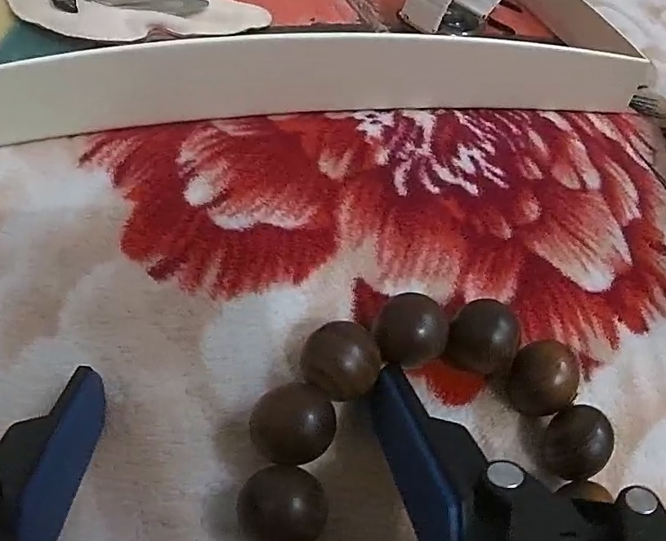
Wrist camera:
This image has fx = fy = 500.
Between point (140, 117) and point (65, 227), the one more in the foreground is point (65, 227).
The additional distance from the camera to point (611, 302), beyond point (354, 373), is 0.040 m.
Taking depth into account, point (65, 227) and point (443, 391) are 0.118 m apart.
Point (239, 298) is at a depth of 0.134 m.
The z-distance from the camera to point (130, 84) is 0.146 m.
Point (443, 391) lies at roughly 0.126 m from the camera.
